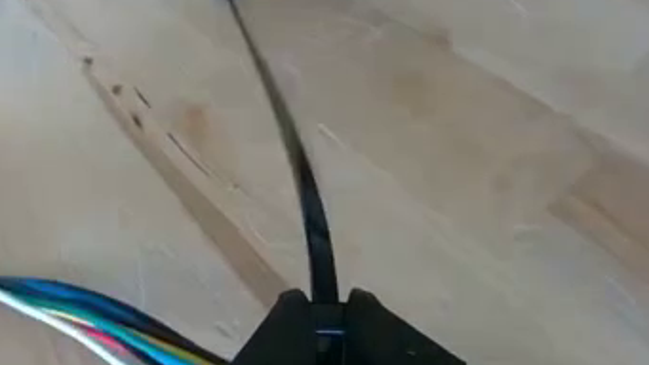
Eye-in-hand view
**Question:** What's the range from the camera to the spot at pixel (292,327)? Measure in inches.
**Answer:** Roughly 3.4in from the viewpoint.

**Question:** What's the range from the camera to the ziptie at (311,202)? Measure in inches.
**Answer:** Roughly 7.3in from the viewpoint.

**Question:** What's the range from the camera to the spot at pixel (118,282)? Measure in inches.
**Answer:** Roughly 7.4in from the viewpoint.

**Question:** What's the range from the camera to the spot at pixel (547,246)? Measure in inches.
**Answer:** Roughly 6.3in from the viewpoint.

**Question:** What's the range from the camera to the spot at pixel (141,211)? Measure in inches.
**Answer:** Roughly 7.9in from the viewpoint.

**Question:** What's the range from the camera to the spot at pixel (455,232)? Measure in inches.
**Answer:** Roughly 6.7in from the viewpoint.

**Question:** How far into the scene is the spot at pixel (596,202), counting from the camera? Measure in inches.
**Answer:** It's 6.5in away.

